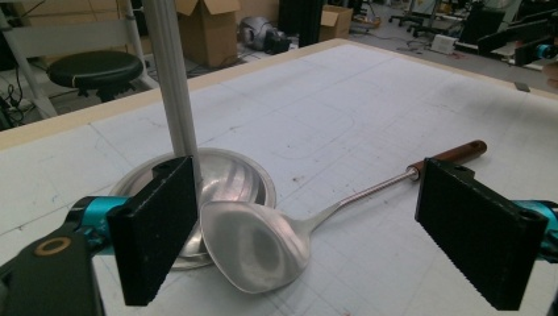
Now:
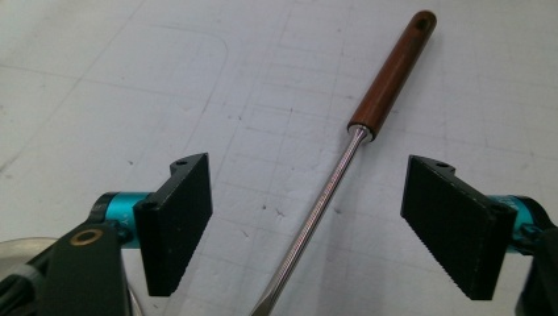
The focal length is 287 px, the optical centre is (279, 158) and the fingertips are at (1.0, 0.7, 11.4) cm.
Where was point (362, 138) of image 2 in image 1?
[412, 175]
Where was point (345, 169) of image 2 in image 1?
[393, 183]
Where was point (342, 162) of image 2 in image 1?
[393, 179]
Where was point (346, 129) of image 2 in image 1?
[405, 170]
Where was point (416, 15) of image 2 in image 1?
[473, 141]
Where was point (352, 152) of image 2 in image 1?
[404, 177]
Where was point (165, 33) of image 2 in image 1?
[324, 107]
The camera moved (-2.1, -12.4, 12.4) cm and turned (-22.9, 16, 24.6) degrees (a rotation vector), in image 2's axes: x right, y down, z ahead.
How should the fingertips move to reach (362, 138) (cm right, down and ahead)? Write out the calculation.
Same point in image 1: (412, 175)
Lens distortion: small
With the camera's turn undone = (412, 175) rotated by (22.9, -16, -24.6) degrees = (303, 21)
Shift in y = 21 − 138 = -117 px
Pixels from centre = 21 − 158 = -137 px
Depth = (focal length × move down − pixels from centre × move ahead) / shift = (287 × (-12.4) − (-137) × 12.4) / (-117) = (-3558.8 − (-1698.8)) / (-117) = -1860 / (-117) = 15.9 cm
Right of the camera = (x − centre x) × depth / focal length = (362 − 279) × 15.9 / 287 = 4.6 cm
Down from the camera = (y − centre y) × depth / focal length = (138 − 158) × 15.9 / 287 = -1.1 cm
Offset = (right, down, depth) − fingertips = (4.6, -1.1, 15.9) − (1.0, 0.7, 11.4) = (3.6, -1.8, 4.5) cm
Between the fingers? no
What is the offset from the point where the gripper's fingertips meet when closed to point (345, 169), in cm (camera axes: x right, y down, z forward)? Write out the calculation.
Same point in image 1: (393, 183)
Lens distortion: small
With the camera's turn undone = (393, 183) rotated by (22.9, -16, -24.6) degrees = (289, 36)
Shift in y = 36 − 169 = -133 px
Pixels from centre = 36 − 158 = -122 px
Depth = (focal length × move down − pixels from centre × move ahead) / shift = (287 × (-12.4) − (-122) × 12.4) / (-133) = (-3558.8 − (-1512.8)) / (-133) = -2046 / (-133) = 15.4 cm
Right of the camera = (x − centre x) × depth / focal length = (345 − 279) × 15.4 / 287 = 3.5 cm
Down from the camera = (y − centre y) × depth / focal length = (169 − 158) × 15.4 / 287 = 0.6 cm
Offset = (right, down, depth) − fingertips = (3.5, 0.6, 15.4) − (1.0, 0.7, 11.4) = (2.5, -0.1, 4.0) cm
Between the fingers? no
